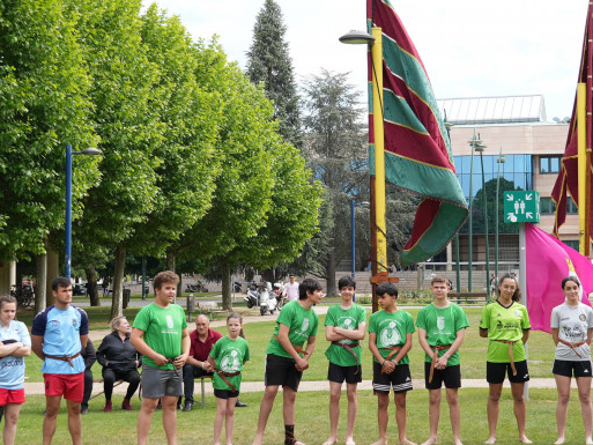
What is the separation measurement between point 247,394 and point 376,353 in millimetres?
5915

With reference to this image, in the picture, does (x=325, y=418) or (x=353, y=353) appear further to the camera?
(x=325, y=418)

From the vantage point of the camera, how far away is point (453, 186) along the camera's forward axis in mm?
14415

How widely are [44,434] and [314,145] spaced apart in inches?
2702

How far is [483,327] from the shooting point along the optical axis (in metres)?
12.1

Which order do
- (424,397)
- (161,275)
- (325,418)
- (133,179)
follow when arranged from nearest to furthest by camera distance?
1. (161,275)
2. (325,418)
3. (424,397)
4. (133,179)

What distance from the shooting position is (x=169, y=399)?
11100 mm

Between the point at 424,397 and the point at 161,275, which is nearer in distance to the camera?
the point at 161,275

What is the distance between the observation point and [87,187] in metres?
29.1

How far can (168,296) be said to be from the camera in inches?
441

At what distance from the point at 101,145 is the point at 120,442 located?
21289 mm

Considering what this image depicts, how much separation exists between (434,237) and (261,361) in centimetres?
918

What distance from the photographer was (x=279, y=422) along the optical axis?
14148mm

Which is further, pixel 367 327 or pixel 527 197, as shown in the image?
pixel 527 197

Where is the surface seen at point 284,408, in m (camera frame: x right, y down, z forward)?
(-0.12, 1.88, 11.62)

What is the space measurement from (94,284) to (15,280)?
391cm

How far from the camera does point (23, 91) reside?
86.7 feet

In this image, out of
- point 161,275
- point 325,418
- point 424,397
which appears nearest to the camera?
point 161,275

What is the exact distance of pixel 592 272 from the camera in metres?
16.1

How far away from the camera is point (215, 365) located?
39.6ft

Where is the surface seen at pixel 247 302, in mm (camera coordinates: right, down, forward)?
(-2654, 4337, 62201)

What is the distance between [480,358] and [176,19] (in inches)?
939

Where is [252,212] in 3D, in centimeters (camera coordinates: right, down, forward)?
(-186, -45, 4807)
